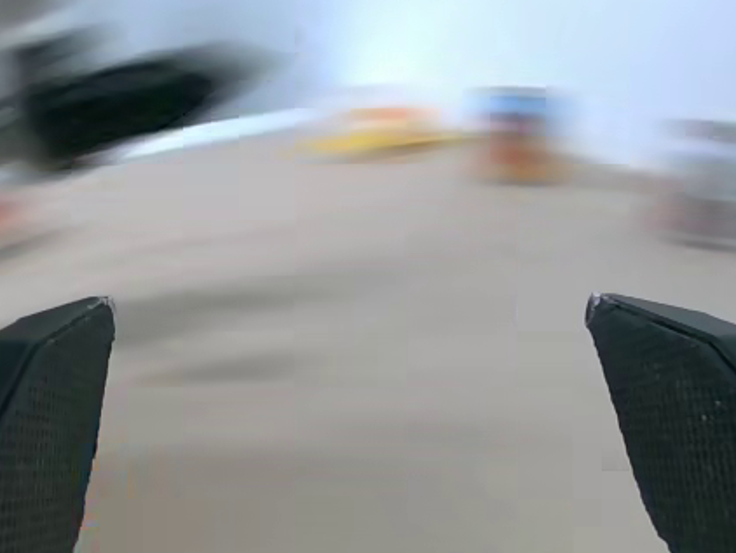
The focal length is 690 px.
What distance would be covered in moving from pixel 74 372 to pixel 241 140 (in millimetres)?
804

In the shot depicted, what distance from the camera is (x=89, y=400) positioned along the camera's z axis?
0.284 ft

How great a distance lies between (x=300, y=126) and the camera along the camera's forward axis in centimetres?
90.6

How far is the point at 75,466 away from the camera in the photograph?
0.081 metres

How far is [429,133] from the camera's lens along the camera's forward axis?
0.840 metres

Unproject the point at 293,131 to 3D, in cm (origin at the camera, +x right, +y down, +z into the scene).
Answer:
(-9.7, -19.0, 89.1)

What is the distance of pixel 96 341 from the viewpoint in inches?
3.48

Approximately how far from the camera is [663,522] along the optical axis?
0.292 feet

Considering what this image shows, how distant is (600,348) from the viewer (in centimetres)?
10.2

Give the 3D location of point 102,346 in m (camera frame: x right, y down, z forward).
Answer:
(-0.036, 0.009, 0.090)

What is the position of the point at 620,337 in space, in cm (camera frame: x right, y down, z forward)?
(3.4, 0.8, 9.8)

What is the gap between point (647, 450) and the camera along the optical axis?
0.094 m

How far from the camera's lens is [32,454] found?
69mm
